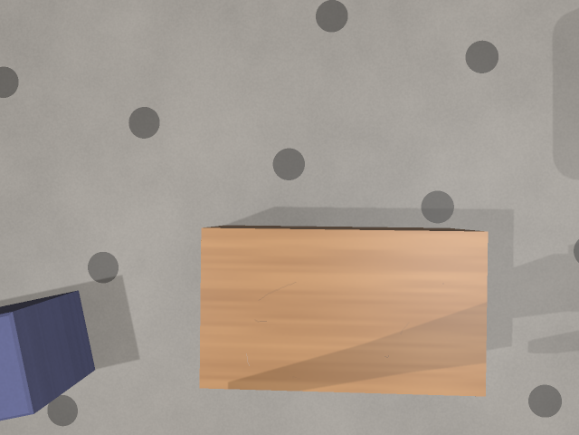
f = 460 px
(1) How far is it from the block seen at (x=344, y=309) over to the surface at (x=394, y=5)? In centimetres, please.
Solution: about 10.3 cm
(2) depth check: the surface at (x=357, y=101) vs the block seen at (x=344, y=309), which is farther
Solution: the surface at (x=357, y=101)
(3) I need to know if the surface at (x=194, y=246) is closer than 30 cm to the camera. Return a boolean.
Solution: true
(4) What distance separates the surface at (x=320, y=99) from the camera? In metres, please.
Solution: about 0.157 m
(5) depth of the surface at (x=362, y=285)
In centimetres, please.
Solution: about 12.3 cm
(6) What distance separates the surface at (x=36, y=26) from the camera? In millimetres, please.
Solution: about 161 mm
